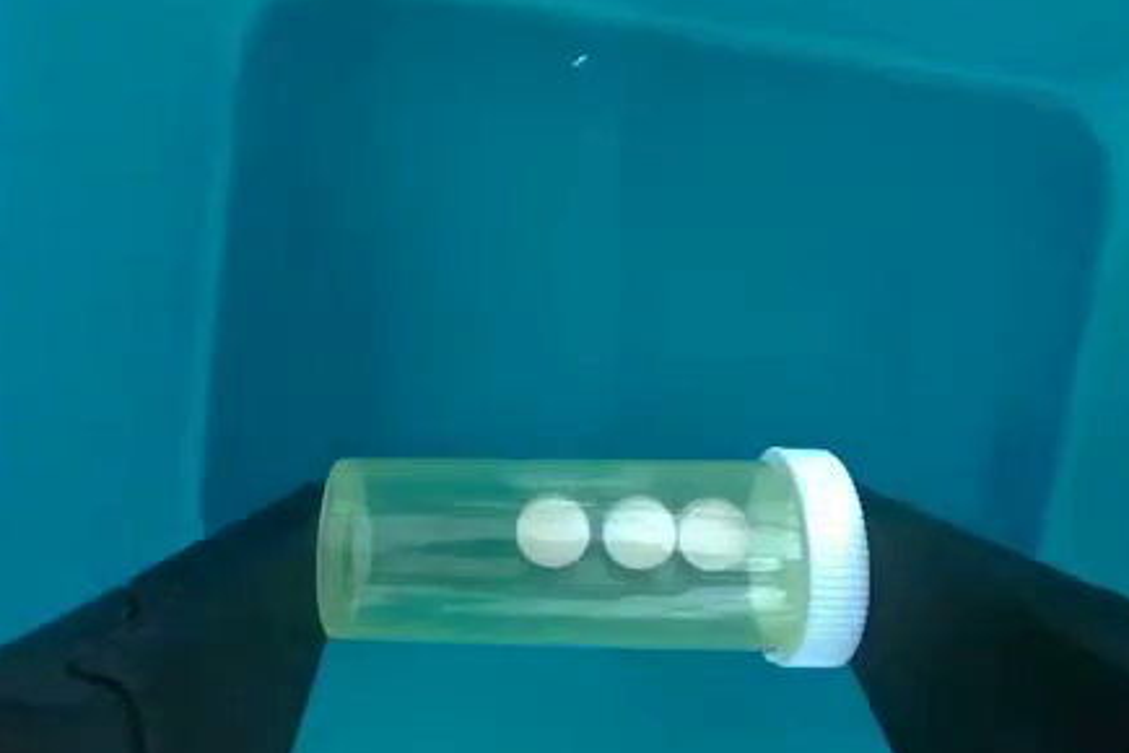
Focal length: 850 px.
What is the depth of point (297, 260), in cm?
14.7
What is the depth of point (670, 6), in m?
0.15
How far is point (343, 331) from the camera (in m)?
0.15
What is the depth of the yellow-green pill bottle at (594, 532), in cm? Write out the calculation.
Physical size ≈ 2.1 cm
Edge pixels: (588, 644), (599, 463)
Apparent size = √((599 − 588)² + (644 − 463)²) = 181 px
Distance = focal length × physical size / apparent size = 850 × 2.1 / 181 = 9.9 cm
